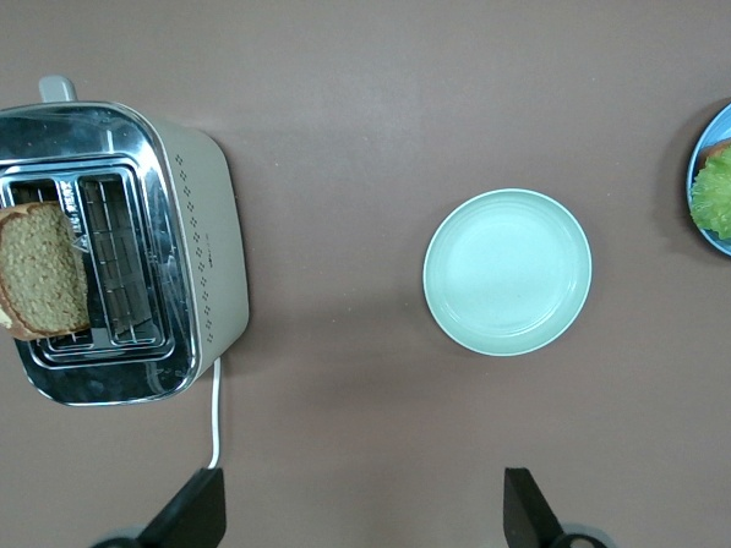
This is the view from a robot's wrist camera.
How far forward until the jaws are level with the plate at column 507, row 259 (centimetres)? 41.3 cm or so.
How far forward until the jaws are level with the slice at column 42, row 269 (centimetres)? 21.2 cm or so.
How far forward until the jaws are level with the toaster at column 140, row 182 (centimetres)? 21.7 cm or so.
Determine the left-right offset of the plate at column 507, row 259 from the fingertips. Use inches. Around 5.6 in to the right.
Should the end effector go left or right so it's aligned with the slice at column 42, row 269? Left for the slice at column 42, row 269.
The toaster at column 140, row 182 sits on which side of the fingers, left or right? It's left for the toaster at column 140, row 182.
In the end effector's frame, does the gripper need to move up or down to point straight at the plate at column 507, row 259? To aim directly at the plate at column 507, row 259, the end effector must shift, in its own frame, up.
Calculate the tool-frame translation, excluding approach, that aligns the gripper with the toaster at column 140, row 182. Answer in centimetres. It's 19.0 cm to the left and 13.5 cm up in the gripper's frame.
